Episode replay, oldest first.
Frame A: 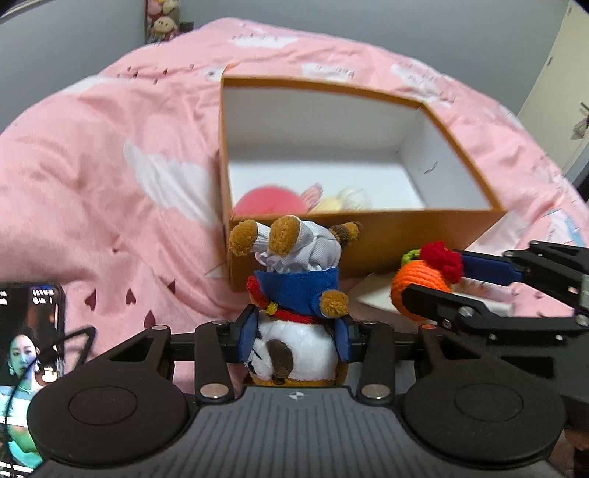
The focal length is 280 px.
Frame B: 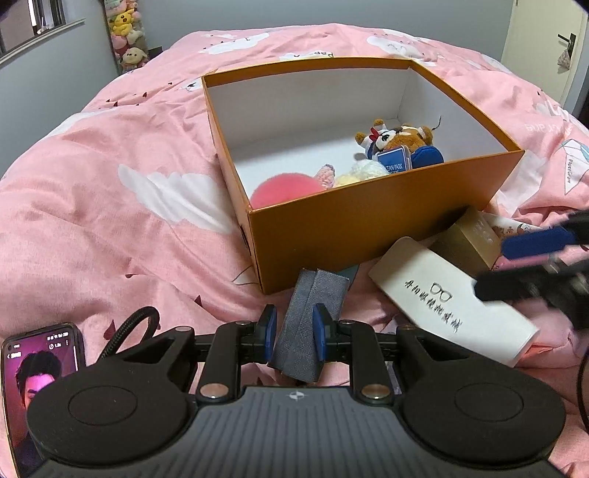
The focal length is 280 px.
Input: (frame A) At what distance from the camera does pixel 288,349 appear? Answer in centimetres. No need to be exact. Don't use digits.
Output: twelve centimetres
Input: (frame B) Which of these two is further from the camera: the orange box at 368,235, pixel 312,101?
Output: pixel 312,101
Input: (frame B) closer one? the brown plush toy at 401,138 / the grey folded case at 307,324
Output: the grey folded case
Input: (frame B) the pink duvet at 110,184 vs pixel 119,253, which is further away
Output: the pink duvet at 110,184
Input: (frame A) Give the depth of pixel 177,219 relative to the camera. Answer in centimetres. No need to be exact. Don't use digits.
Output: twenty-seven centimetres
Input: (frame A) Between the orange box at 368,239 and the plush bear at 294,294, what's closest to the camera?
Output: the plush bear
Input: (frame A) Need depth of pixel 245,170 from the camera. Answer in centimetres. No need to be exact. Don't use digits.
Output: thirty-five centimetres
